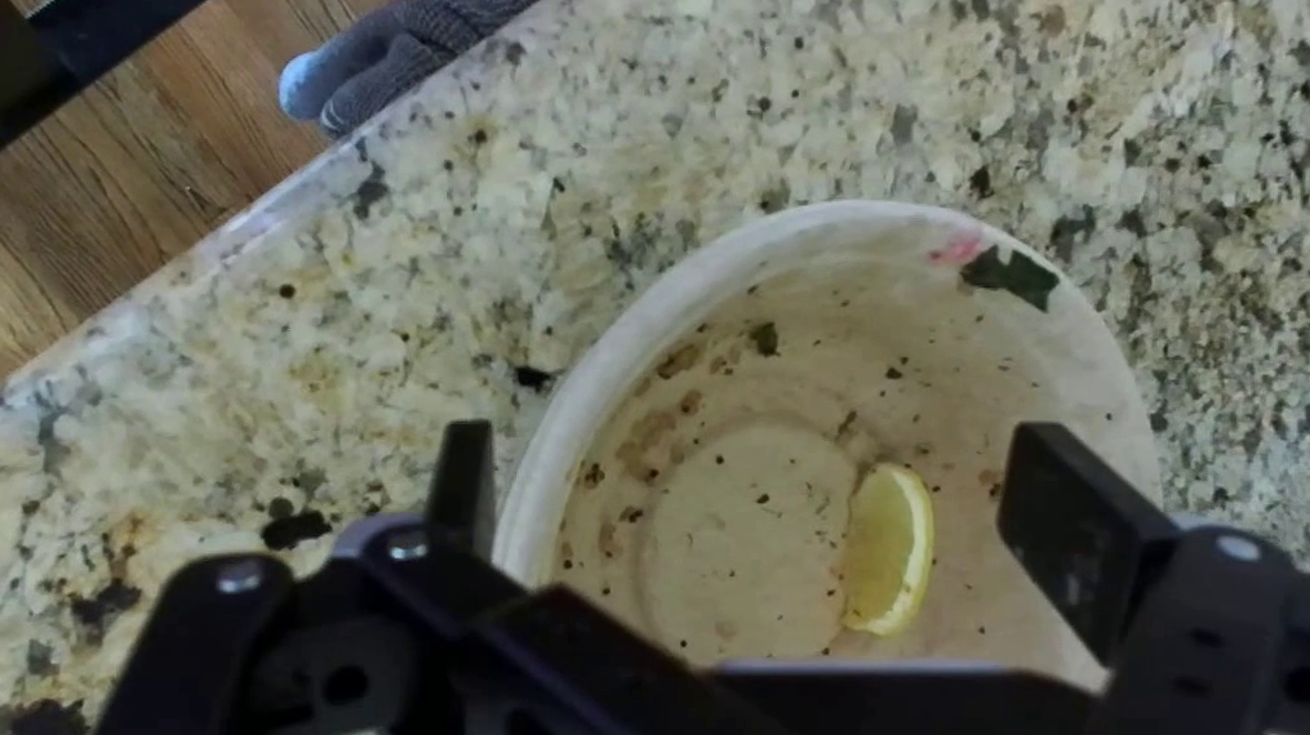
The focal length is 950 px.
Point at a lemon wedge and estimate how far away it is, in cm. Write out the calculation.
Position in the image: (889, 551)
Opposite edges: (876, 636), (903, 465)
Size in pixels = sqrt((903 - 876)^2 + (636 - 465)^2) = 173 px
True size: about 5.4 cm
Depth = focal length * true size / size in pixels = 950 * 5.4 / 173 = 29.7 cm
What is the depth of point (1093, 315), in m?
0.257
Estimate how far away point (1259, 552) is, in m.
0.115
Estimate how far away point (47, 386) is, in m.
0.238
